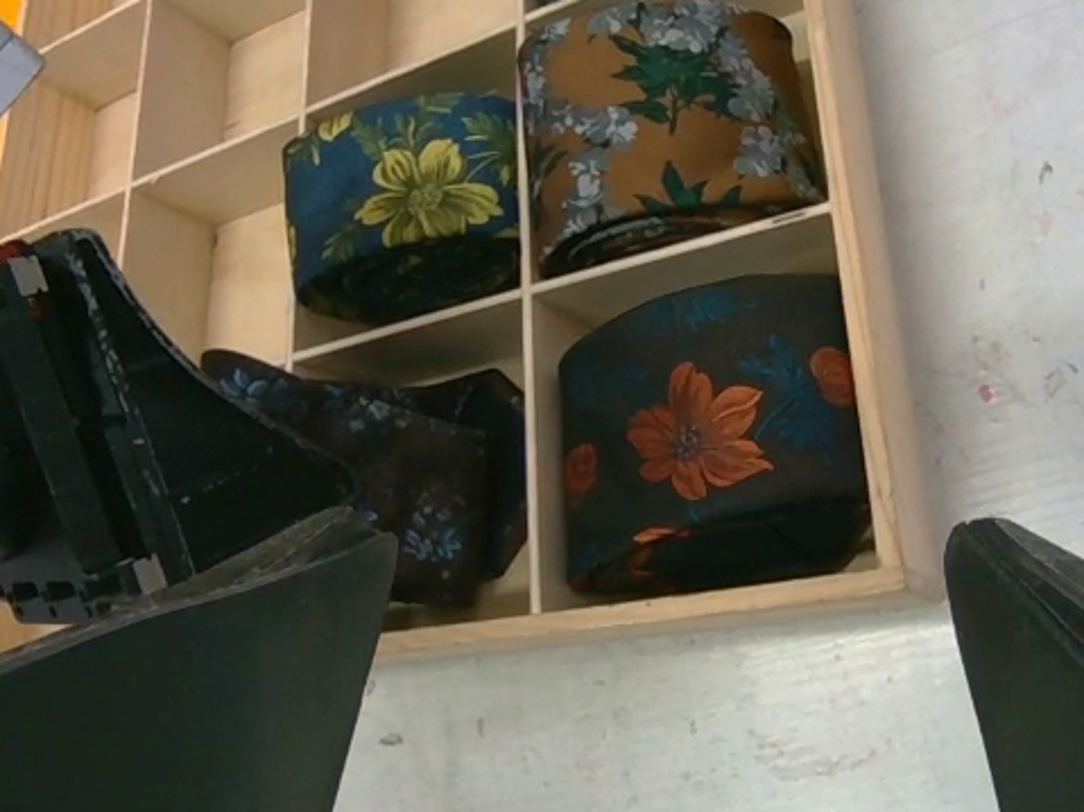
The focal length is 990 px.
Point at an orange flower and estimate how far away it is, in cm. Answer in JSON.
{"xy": [693, 446], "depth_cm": 26.9}
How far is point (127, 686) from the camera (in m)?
0.081
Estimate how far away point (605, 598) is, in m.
0.304
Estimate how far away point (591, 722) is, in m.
0.336
